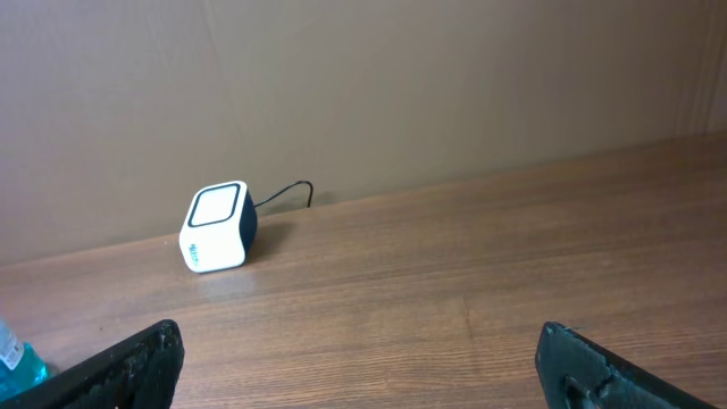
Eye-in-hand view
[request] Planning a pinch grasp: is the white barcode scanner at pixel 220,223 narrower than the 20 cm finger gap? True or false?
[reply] True.
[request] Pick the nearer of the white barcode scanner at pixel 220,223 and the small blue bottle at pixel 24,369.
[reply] The small blue bottle.
